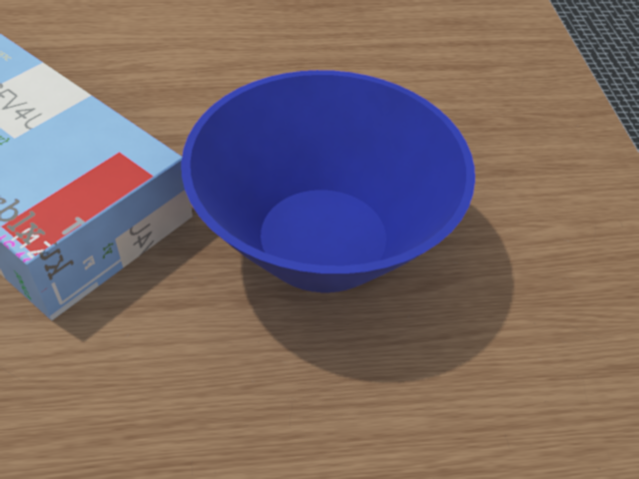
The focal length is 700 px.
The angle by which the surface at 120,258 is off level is 90°.
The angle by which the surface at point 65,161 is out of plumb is 90°.
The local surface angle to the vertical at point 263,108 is 29°.
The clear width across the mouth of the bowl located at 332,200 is 0.145 m.
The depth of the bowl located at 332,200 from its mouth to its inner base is 0.062 m.
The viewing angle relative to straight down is 41°.
